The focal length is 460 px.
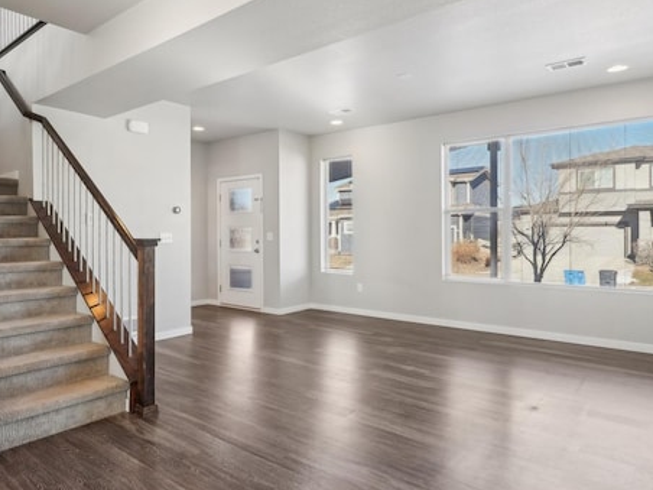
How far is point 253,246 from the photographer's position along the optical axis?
716cm

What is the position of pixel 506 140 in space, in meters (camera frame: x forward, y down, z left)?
(5.84, -1.27, -2.15)

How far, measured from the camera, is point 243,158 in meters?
7.22

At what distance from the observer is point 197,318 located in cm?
644

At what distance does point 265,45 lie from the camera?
2.92m

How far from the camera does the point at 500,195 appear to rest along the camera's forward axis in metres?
5.93

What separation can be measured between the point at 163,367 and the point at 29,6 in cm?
307

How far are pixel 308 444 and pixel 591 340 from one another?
388 centimetres

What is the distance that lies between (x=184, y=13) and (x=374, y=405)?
2.91 meters

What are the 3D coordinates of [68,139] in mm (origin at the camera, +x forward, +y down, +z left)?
(4328, -1046, 2562)

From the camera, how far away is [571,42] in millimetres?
3827

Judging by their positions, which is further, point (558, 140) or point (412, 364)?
point (558, 140)

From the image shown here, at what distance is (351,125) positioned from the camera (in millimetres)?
6640

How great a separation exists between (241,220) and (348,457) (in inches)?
201

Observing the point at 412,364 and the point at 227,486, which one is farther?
the point at 412,364

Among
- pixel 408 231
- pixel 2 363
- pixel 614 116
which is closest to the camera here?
pixel 2 363

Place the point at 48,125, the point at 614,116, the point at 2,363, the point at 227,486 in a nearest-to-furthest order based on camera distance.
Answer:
the point at 227,486
the point at 2,363
the point at 48,125
the point at 614,116

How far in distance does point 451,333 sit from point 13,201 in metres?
4.98

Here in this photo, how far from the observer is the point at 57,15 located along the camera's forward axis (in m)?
3.04

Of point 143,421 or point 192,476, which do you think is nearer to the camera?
point 192,476

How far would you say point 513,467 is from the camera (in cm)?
265

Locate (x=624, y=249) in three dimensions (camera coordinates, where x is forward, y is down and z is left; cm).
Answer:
(525, 3, -310)

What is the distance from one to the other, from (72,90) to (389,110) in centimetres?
369
